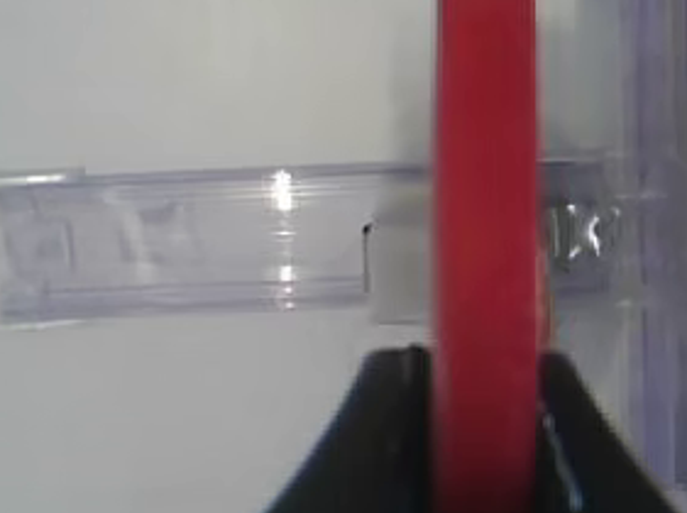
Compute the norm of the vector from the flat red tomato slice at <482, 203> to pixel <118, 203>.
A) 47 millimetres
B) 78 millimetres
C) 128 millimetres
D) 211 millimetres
D) 211 millimetres
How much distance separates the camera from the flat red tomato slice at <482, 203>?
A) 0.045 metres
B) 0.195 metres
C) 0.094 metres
C) 0.094 metres
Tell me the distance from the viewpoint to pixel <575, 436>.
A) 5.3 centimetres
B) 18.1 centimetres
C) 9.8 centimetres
C) 9.8 centimetres
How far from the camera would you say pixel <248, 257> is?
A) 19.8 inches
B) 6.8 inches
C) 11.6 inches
C) 11.6 inches
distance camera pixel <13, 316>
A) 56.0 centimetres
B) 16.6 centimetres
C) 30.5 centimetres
C) 30.5 centimetres
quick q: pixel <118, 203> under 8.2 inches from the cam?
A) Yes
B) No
B) No
